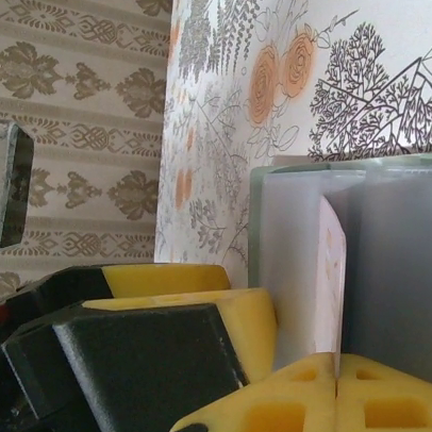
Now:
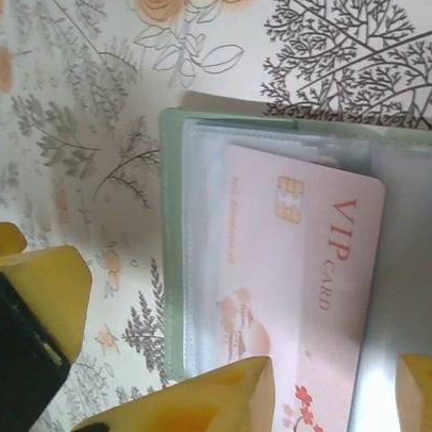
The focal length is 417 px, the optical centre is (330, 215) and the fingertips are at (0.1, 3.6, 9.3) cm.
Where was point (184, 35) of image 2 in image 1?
[270, 128]
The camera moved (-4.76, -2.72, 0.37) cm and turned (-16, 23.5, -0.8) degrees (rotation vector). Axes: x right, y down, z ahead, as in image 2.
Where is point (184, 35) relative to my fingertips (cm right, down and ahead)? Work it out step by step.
In image 1: (270, 128)
Lens distortion: small
With the camera's turn undone = (270, 128) rotated by (16, -23.5, 0.8) degrees = (53, -38)
Disparity in x = 53 − 184 = -131 px
Pixels from centre = 53 − 330 = -277 px
Depth = (focal length × move right − pixels from centre × move ahead) ÷ disparity = (417 × (-4.76) − (-277) × 0.37) ÷ (-131) = (-1984.92 − (-102.49)) ÷ (-131) = -1882.43 ÷ (-131) = 14.4 cm
Right of the camera = (x − centre x) × depth ÷ focal length = (184 − 330) × 14.4 ÷ 417 = -5.0 cm
Down from the camera = (y − centre y) × depth ÷ focal length = (35 − 215) × 14.4 ÷ 417 = -6.2 cm
From the fingertips = (right, down, depth) − fingertips = (-5.0, -6.2, 14.4) − (0.1, 3.6, 9.3) = (-5.1, -9.8, 5.1) cm
Between the fingers? no
